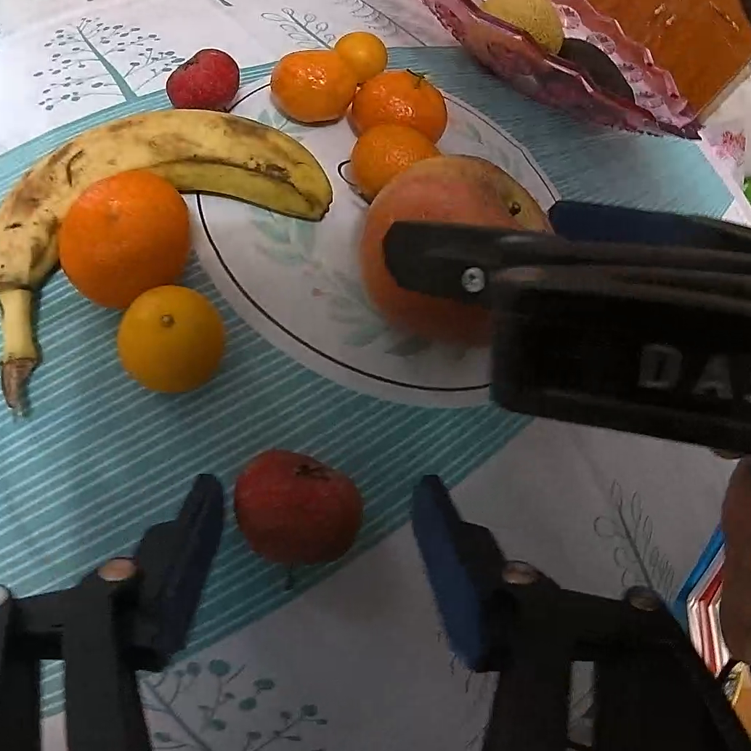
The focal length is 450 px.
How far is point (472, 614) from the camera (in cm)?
6.9
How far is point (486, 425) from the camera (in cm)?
15.9
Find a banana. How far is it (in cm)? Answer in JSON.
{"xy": [203, 151], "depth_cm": 14.6}
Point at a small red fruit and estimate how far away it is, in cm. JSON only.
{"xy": [300, 511], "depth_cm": 11.0}
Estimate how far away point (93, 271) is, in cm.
12.1
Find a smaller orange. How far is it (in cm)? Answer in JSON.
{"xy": [385, 151], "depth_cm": 15.4}
